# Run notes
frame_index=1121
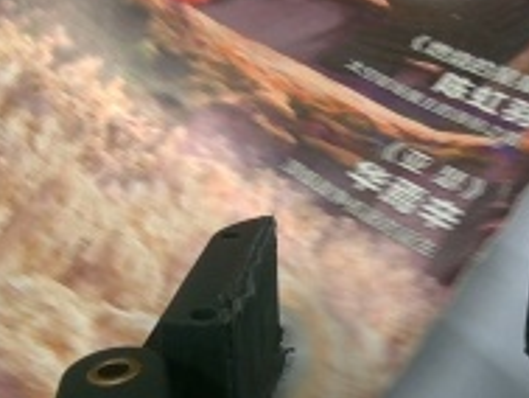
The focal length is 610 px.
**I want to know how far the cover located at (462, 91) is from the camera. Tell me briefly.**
The cover located at (462, 91) sits 136 millimeters from the camera.

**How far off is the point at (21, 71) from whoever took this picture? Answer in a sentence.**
From the lens, the point at (21, 71) is about 147 millimeters away.

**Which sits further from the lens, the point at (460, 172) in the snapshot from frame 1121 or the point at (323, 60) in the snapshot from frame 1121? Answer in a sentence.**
From the camera's viewpoint, the farther of the point at (323, 60) in the snapshot from frame 1121 and the point at (460, 172) in the snapshot from frame 1121 is the point at (323, 60) in the snapshot from frame 1121.

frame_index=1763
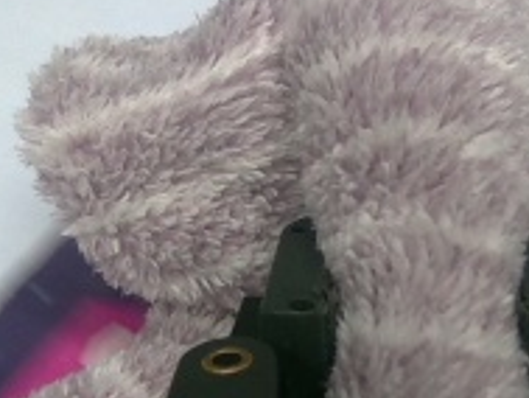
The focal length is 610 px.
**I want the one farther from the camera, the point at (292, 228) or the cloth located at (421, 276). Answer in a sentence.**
Between the point at (292, 228) and the cloth located at (421, 276), the one lying at greater depth is the point at (292, 228).

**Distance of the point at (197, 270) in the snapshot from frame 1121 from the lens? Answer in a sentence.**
Seen from the camera, the point at (197, 270) in the snapshot from frame 1121 lies at a depth of 82 millimeters.

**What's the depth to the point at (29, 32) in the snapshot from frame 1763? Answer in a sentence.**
Looking through the camera, the point at (29, 32) in the snapshot from frame 1763 is about 181 millimeters away.

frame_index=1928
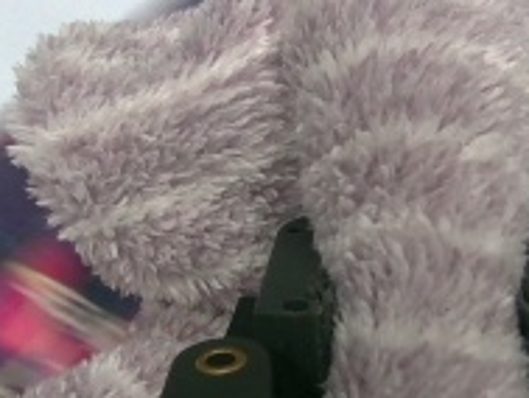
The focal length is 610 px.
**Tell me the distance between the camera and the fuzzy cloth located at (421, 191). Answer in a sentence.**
The distance between the lens and the fuzzy cloth located at (421, 191) is 68 millimeters.

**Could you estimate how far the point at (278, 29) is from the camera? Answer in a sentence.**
Looking through the camera, the point at (278, 29) is about 85 millimeters away.

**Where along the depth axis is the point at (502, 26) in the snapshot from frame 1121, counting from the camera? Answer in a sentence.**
Measured from the camera, the point at (502, 26) in the snapshot from frame 1121 is 146 millimeters away.

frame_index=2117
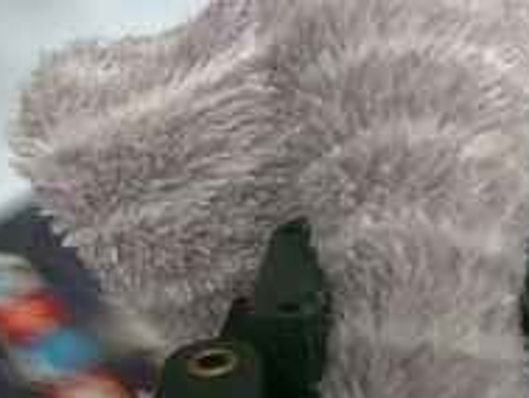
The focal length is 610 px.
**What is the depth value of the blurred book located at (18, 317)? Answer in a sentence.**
Relative to the camera, the blurred book located at (18, 317) sits at a depth of 174 millimeters.

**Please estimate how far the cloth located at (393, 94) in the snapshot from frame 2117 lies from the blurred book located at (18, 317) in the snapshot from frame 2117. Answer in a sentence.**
The blurred book located at (18, 317) in the snapshot from frame 2117 lies at a distance from the cloth located at (393, 94) in the snapshot from frame 2117 of about 140 millimeters.

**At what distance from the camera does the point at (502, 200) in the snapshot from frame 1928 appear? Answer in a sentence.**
The camera is separated from the point at (502, 200) in the snapshot from frame 1928 by 66 millimeters.

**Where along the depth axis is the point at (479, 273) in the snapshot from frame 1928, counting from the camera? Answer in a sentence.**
From the lens, the point at (479, 273) in the snapshot from frame 1928 is about 64 millimeters away.

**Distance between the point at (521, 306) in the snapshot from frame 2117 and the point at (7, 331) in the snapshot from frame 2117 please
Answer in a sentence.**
The direct distance between the point at (521, 306) in the snapshot from frame 2117 and the point at (7, 331) in the snapshot from frame 2117 works out to 144 millimeters.

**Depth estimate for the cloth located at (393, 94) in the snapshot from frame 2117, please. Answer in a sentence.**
Looking through the camera, the cloth located at (393, 94) in the snapshot from frame 2117 is about 69 millimeters away.

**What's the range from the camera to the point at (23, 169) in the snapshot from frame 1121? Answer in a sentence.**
The depth of the point at (23, 169) in the snapshot from frame 1121 is 136 millimeters.

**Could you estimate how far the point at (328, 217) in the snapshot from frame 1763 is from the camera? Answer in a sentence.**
Measured from the camera, the point at (328, 217) in the snapshot from frame 1763 is 75 millimeters away.

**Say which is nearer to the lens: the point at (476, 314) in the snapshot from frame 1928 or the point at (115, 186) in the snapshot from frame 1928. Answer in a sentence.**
Between the point at (115, 186) in the snapshot from frame 1928 and the point at (476, 314) in the snapshot from frame 1928, the nearer to the camera turns out to be the point at (476, 314) in the snapshot from frame 1928.

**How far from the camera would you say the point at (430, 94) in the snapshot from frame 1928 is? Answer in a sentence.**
The point at (430, 94) in the snapshot from frame 1928 sits 70 millimeters from the camera.

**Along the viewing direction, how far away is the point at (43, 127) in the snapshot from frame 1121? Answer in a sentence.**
Along the camera's viewing axis, the point at (43, 127) in the snapshot from frame 1121 is 134 millimeters out.

